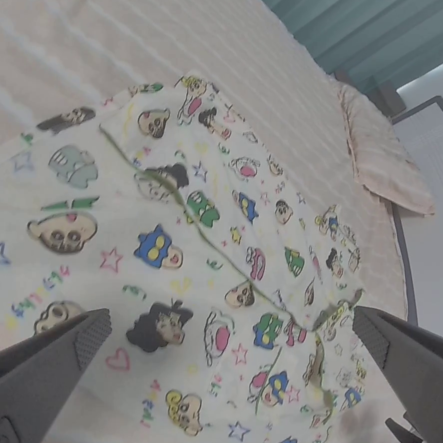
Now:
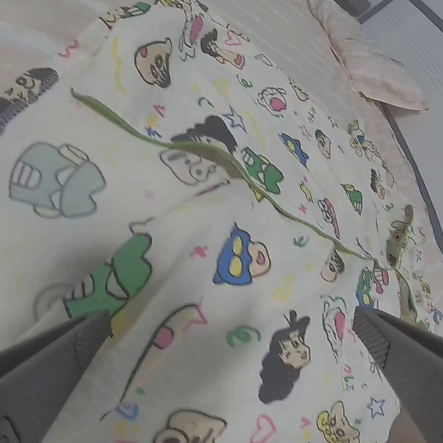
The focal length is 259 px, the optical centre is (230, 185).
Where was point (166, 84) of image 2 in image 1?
[158, 137]
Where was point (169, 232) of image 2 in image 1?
[119, 212]
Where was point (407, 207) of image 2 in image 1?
[359, 290]
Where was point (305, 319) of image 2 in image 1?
[188, 313]
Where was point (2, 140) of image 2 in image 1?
[55, 137]
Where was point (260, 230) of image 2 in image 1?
[181, 241]
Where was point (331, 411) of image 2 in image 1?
[186, 398]
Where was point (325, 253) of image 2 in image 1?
[234, 283]
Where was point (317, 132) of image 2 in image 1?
[280, 202]
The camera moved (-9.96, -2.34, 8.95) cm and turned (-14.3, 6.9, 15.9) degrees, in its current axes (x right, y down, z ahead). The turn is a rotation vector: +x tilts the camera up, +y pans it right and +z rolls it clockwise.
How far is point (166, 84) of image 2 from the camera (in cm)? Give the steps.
Same point in image 1: (158, 137)
Lens distortion: too large to triangulate
Depth by eye ≈ 19.2 cm
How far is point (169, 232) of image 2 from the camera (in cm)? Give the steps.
Same point in image 1: (119, 212)
Lens distortion: too large to triangulate
Depth by eye ≈ 14.1 cm
